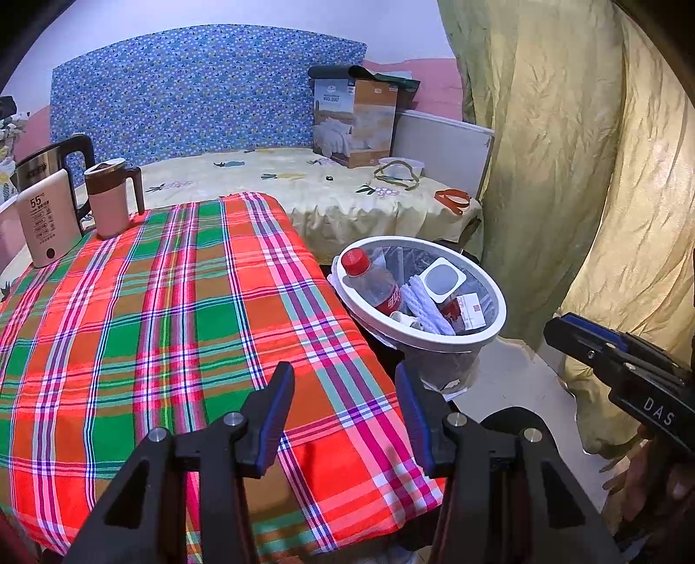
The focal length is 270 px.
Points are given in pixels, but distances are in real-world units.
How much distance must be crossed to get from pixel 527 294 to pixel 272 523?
111.5 centimetres

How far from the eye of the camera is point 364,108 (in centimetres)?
108.2

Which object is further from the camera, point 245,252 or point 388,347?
point 245,252

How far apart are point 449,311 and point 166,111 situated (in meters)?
1.56

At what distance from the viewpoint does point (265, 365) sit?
0.21m

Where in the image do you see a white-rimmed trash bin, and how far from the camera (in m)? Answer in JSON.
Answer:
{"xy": [434, 340], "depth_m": 0.256}

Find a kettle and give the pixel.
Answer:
(46, 217)

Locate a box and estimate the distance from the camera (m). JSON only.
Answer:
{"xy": [354, 122], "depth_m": 1.110}

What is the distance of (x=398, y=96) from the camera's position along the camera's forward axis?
1.15 meters

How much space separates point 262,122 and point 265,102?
4.99 inches

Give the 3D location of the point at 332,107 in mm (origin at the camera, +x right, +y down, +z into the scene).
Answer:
(-61, -1024, 1158)

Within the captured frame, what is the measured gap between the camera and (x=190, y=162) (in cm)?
105.9

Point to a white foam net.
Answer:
(426,304)

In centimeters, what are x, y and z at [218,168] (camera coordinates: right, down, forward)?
(-58.3, -61.1, 103.9)

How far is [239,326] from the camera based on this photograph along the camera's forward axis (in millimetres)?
241

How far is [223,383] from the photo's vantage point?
0.19 metres

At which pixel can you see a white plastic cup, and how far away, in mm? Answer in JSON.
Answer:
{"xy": [443, 280], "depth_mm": 388}

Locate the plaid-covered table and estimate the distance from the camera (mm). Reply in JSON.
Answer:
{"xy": [174, 304], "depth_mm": 247}

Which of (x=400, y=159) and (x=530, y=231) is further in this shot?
(x=400, y=159)

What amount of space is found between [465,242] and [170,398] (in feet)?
3.93

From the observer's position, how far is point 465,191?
3.570 feet

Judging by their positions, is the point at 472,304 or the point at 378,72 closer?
the point at 472,304

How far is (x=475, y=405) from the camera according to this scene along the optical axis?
30.47 inches
